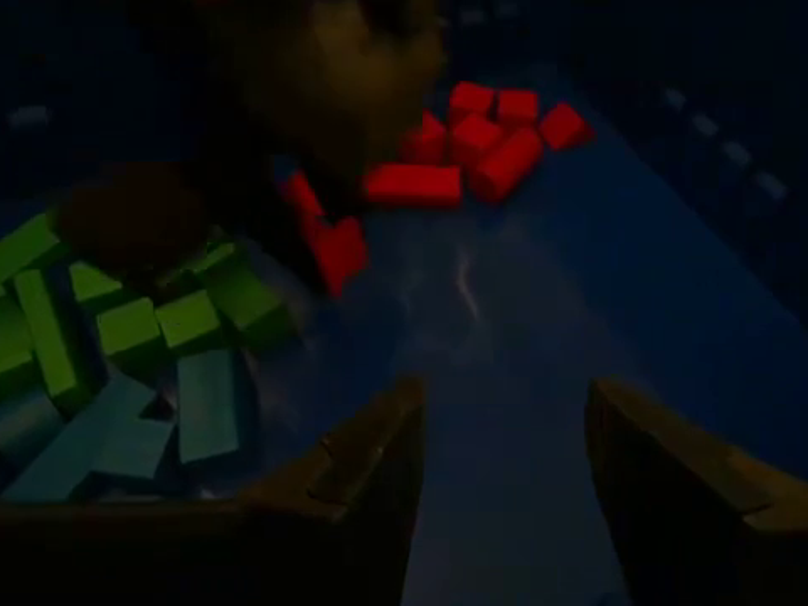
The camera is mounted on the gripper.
If a cursor that belongs on the red block seen at (510,162) sat on the small blue block seen at (216,396) instead, which way would it be off, left or right?
(A) right (B) left
B
If the red block seen at (510,162) is pushed straight away from the small blue block seen at (216,396), which way does the red block seen at (510,162) slide in the image, left or right?
(A) right (B) left
A
